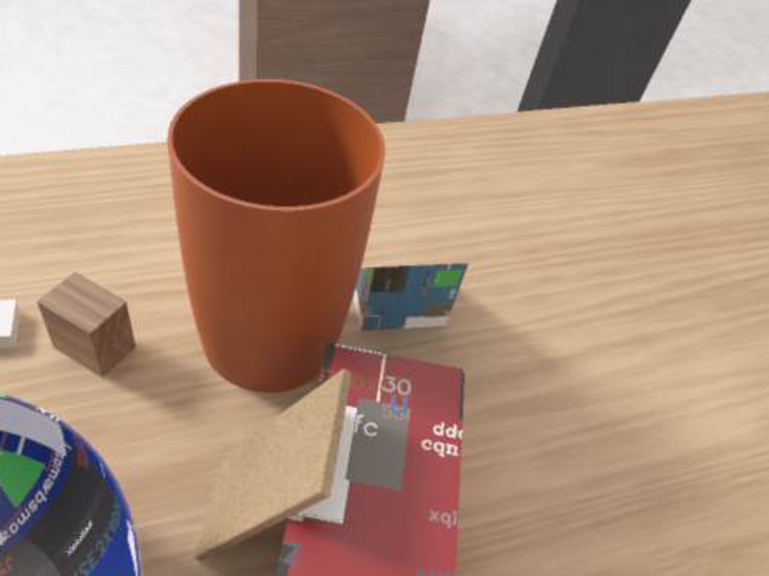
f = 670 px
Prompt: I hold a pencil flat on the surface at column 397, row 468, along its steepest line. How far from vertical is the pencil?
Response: 90°

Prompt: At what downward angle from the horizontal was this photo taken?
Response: 46°

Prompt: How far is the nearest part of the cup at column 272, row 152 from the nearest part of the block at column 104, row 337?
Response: 3.0 cm

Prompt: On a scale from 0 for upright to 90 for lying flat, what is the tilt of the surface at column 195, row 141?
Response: 0°

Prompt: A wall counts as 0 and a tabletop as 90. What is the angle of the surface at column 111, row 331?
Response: 0°

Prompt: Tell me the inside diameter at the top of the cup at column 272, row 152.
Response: 8.3 cm

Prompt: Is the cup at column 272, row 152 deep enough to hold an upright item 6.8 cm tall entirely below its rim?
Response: yes

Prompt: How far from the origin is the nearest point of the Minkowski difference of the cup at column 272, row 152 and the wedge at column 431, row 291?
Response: 1.0 cm

